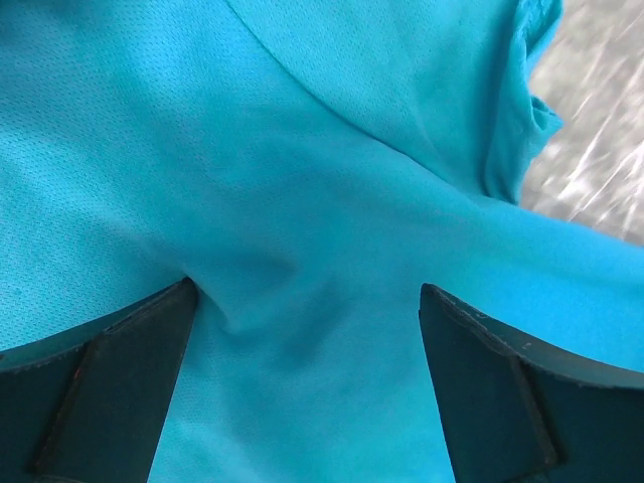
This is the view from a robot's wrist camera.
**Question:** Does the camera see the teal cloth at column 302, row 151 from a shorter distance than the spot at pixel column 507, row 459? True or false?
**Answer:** false

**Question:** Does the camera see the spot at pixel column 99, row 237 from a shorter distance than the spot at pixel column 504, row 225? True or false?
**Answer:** true

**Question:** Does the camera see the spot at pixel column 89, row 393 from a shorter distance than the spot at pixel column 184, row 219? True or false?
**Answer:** true

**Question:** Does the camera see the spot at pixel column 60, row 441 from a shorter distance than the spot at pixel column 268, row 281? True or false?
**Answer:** true

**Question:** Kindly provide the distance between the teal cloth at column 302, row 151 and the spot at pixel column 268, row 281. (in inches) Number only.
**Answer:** 2.0

